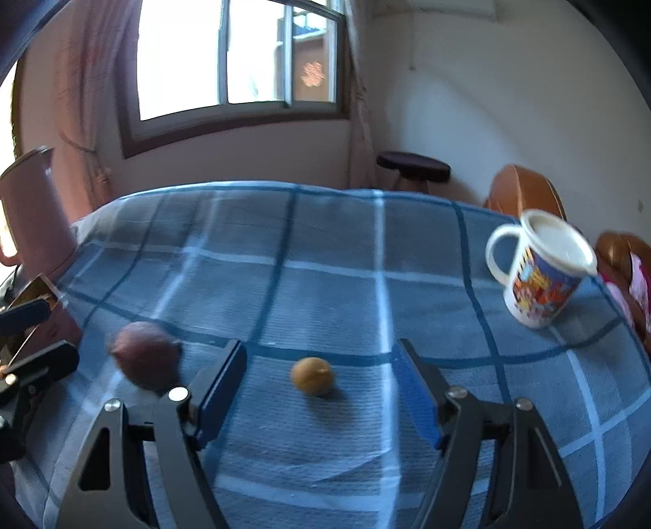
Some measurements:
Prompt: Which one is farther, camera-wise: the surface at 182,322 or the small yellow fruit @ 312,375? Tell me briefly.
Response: The surface at 182,322, by depth.

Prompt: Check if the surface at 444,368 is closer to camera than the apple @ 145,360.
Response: No.

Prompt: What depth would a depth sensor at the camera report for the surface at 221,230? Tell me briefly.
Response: Approximately 0.283 metres.

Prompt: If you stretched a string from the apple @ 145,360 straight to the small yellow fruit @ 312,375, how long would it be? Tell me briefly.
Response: 0.109 metres or so.

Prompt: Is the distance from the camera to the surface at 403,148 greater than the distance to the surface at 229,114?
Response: Yes.

